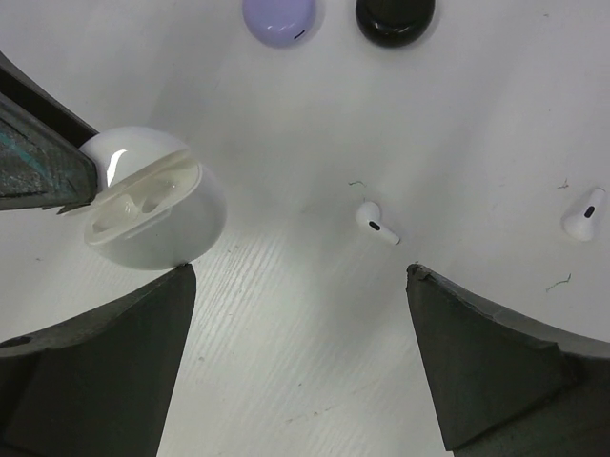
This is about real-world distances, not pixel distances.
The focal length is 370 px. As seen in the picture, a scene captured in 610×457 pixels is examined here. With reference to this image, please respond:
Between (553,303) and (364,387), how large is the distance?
125mm

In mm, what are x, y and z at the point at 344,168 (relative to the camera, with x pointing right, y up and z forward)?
(26, 41, 245)

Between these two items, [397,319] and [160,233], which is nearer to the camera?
[160,233]

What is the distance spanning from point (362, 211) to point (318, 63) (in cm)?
10.7

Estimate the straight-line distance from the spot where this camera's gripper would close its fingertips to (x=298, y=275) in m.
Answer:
0.098

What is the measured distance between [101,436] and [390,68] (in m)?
0.245

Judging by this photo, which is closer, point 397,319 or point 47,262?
point 397,319

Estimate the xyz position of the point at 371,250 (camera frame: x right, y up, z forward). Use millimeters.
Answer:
(43, -14, 239)

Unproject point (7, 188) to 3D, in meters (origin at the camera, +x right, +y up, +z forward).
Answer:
(-0.084, 0.012, 0.104)

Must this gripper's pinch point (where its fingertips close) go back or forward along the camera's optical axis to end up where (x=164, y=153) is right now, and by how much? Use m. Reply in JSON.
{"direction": "back", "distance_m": 0.034}

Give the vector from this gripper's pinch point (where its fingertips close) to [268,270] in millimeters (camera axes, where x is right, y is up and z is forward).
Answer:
(-23, -11, 100)

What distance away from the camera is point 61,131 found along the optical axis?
128mm

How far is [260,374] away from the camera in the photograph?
0.809 feet

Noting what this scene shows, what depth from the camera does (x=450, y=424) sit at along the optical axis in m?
0.106

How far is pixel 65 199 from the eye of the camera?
0.107m

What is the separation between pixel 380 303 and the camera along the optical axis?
237 millimetres

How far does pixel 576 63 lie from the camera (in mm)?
225

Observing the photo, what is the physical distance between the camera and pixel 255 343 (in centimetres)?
24.8

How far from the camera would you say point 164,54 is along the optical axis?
271 mm

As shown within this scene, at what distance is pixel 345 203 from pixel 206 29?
0.162 m

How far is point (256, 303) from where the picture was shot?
9.83 inches

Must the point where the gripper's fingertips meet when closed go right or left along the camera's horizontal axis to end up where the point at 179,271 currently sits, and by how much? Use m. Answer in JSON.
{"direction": "left", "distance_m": 0.042}

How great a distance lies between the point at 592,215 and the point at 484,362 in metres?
0.176

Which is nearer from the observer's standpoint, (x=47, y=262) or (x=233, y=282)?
(x=233, y=282)

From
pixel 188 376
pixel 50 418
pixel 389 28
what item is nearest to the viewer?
pixel 50 418

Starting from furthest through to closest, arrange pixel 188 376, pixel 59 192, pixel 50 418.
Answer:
pixel 188 376 > pixel 59 192 > pixel 50 418

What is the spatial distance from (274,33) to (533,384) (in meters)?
0.243
